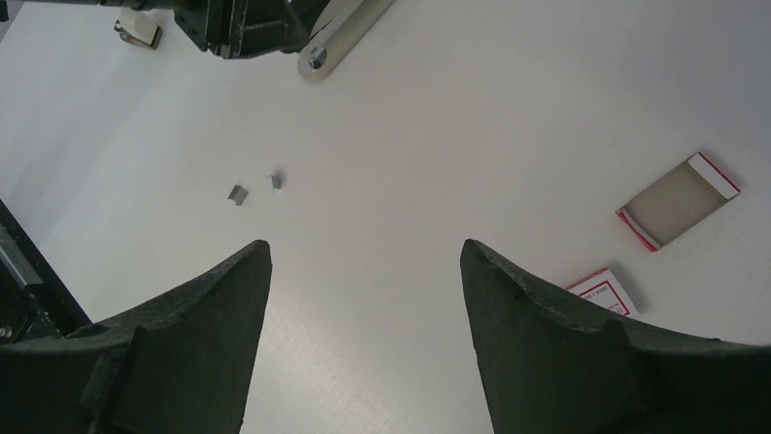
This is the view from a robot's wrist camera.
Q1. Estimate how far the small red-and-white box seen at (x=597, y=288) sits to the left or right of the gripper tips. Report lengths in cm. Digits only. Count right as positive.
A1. +16.6

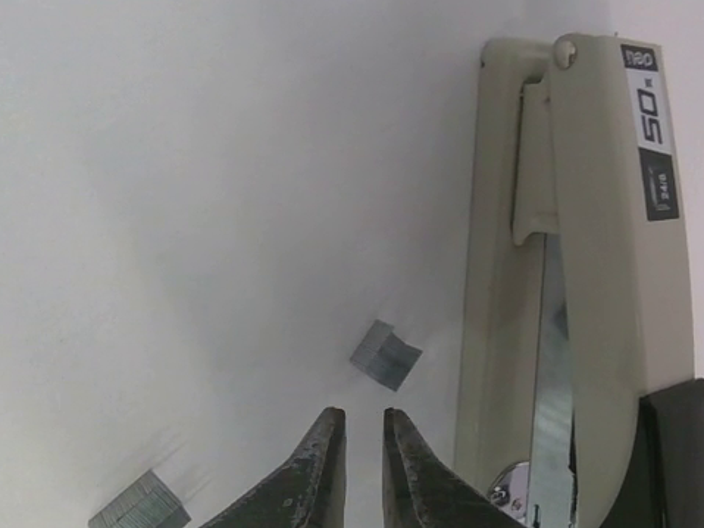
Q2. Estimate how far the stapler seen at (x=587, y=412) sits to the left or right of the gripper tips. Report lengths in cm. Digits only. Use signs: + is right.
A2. +5.4

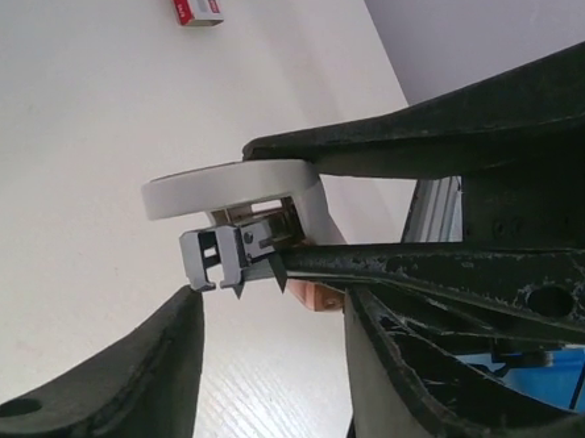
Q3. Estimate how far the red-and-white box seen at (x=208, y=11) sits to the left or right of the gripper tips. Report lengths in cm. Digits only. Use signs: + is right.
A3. -4.5

